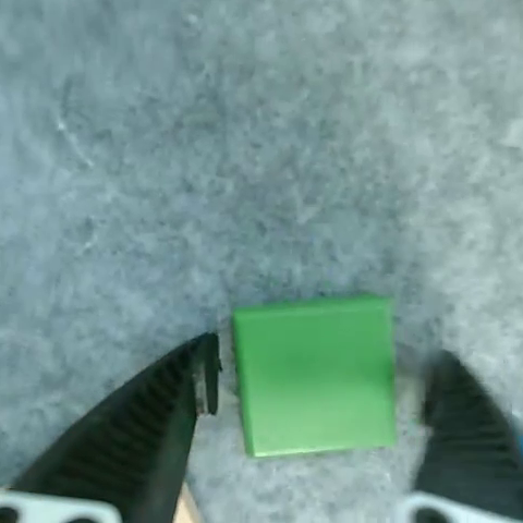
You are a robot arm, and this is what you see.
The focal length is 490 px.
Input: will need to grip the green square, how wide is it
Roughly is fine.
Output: 0.03 m
